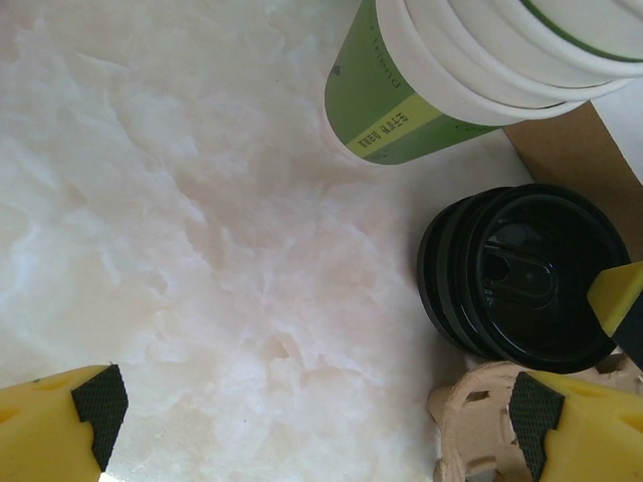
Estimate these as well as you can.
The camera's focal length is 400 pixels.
Looking through the camera, the spot at (59,316) is about 177 mm away.
Of the spot at (432,92) and the spot at (66,317), the one sitting further away is the spot at (66,317).
The camera sees the spot at (180,165) at a depth of 196 mm.
The depth of the spot at (57,367) is 175 mm.
The camera sees the spot at (387,194) at a depth of 225 mm.
The picture puts the spot at (584,122) at a depth of 202 mm.
The vector from the spot at (584,122) to the spot at (66,317) has a length of 271 mm.
